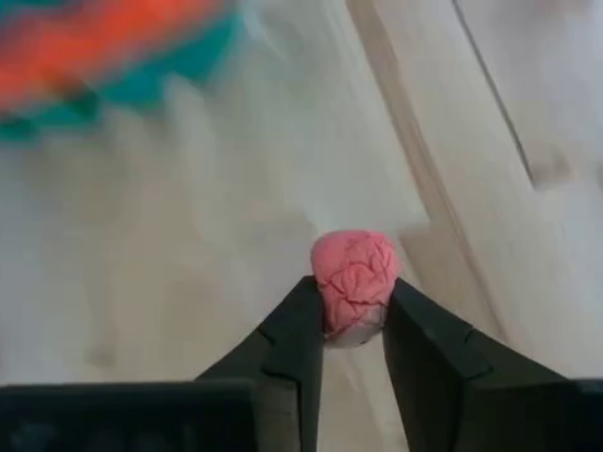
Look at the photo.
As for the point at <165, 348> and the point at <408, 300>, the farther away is the point at <165, 348>.
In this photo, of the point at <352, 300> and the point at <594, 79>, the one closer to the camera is the point at <352, 300>.
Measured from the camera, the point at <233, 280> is 16.3 centimetres away.
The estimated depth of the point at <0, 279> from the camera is 17.2 centimetres.
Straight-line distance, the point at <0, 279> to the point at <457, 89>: 20.5 centimetres.
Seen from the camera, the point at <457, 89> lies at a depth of 16.9 centimetres.
